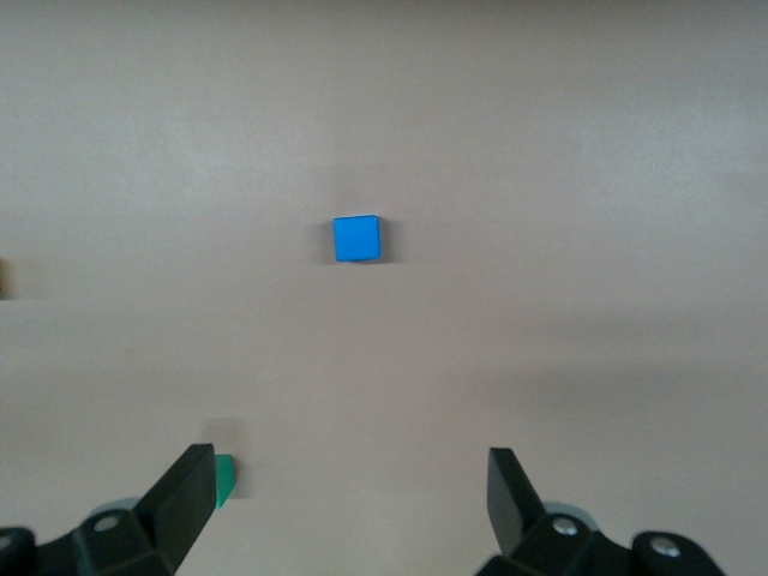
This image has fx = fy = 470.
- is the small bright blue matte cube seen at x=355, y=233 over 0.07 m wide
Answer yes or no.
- No.
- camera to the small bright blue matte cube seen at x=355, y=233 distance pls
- Around 0.524 m.
